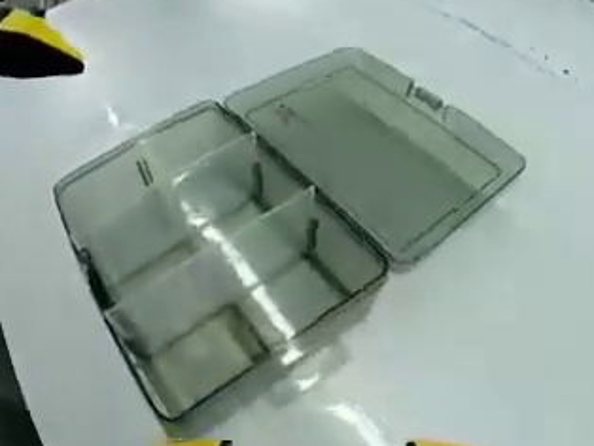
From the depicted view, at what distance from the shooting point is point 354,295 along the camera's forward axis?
0.160 meters

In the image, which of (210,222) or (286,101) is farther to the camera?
(286,101)

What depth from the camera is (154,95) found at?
341 mm

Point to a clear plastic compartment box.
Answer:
[235, 250]

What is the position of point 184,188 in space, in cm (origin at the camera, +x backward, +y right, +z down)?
(-20.9, -6.0, -2.0)

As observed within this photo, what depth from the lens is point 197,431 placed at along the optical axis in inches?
6.65

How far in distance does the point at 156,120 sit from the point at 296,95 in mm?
127

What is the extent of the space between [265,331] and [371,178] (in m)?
0.102

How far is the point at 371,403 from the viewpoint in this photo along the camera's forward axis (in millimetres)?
177

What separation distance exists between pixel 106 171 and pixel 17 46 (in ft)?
0.352

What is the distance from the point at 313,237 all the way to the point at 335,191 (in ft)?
0.091

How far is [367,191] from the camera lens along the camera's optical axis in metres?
0.215

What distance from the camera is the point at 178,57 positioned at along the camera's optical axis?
0.384 m

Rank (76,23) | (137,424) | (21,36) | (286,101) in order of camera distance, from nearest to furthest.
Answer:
(21,36), (137,424), (286,101), (76,23)

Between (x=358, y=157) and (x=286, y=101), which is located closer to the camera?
(x=358, y=157)

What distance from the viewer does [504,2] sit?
534 mm

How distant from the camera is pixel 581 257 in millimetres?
226

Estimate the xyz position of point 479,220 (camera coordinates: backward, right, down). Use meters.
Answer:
(-0.246, 0.121, -0.004)
